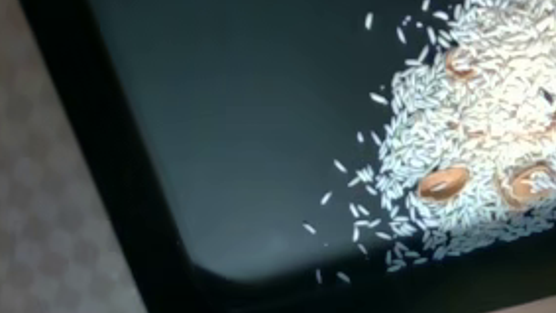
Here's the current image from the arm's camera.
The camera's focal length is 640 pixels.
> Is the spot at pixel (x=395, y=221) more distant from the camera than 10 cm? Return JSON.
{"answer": true}
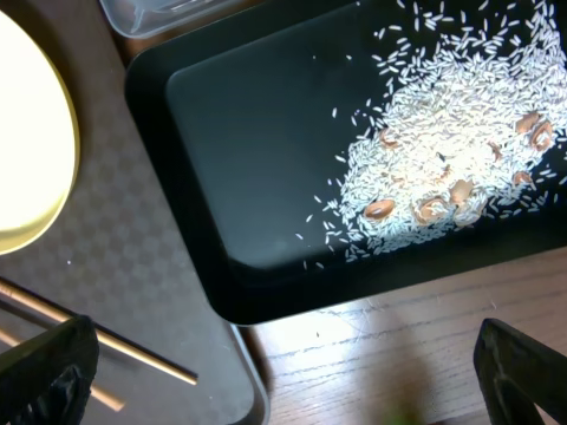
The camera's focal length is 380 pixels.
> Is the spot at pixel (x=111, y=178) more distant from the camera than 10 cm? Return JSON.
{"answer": true}
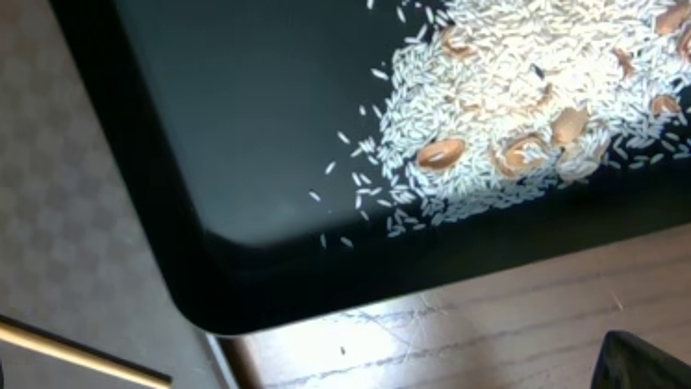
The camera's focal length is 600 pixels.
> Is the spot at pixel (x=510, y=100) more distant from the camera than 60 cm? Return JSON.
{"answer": false}
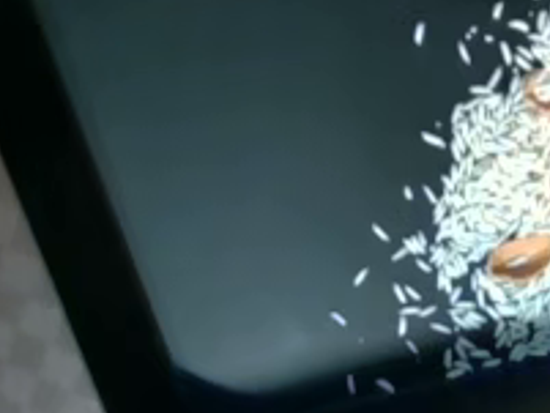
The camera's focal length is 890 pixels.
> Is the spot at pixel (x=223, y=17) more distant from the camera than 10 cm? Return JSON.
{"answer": true}
